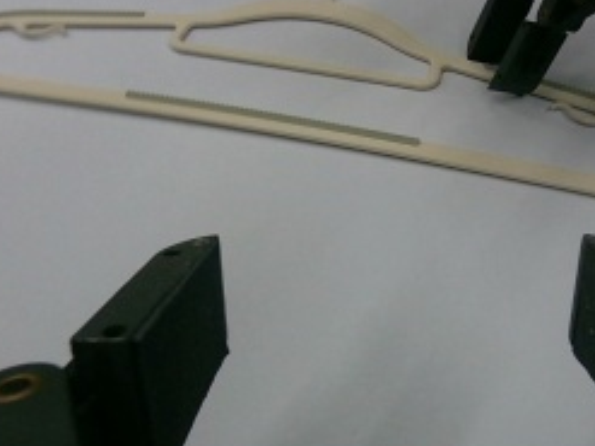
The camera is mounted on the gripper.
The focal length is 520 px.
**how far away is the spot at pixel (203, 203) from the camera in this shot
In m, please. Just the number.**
0.231

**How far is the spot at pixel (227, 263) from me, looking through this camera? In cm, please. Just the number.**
21.0

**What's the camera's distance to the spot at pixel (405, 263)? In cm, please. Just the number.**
20.6

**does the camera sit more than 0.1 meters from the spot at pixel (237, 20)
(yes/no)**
Yes.

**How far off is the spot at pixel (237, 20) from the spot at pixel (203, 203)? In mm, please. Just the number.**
143

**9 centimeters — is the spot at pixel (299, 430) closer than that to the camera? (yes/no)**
No.

